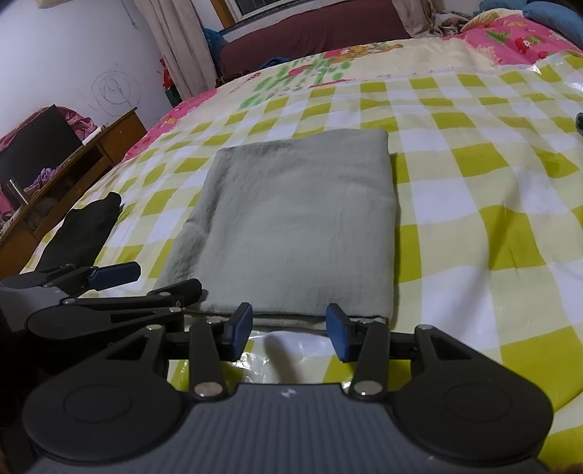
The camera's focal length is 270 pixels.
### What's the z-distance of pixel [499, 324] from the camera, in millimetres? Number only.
125

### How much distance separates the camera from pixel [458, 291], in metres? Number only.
0.148

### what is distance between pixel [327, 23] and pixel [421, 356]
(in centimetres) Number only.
223.9

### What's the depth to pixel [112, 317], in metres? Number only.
0.112

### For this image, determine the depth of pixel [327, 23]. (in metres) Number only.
1.521

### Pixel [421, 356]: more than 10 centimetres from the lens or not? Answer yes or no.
no

